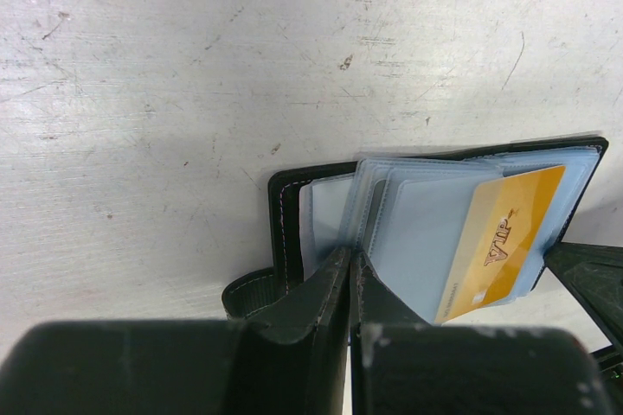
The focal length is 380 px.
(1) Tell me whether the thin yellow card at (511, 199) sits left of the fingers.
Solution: No.
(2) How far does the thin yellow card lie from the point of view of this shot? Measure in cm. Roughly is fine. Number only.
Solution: 16
